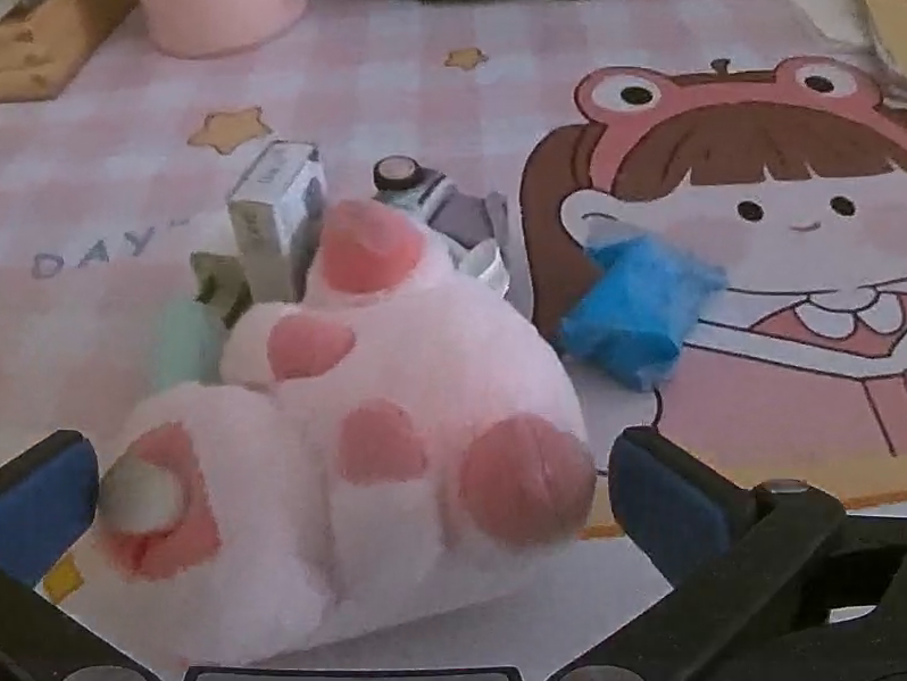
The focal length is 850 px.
To place a cup beside the pink plush paw on the side away from the blue crumpled packet near (638, 309), should it go right or left of the pink plush paw in the image?
[A] right
[B] left
[B] left
Would pulling the pink plush paw toward the blue crumpled packet near (638, 309) mean dragging it to the left in the image?
[A] yes
[B] no
[B] no
If this photo were rotated 90 degrees clockwise, would the small white box near (280, 196) end up nearer the bottom or top?
[A] bottom
[B] top
[B] top
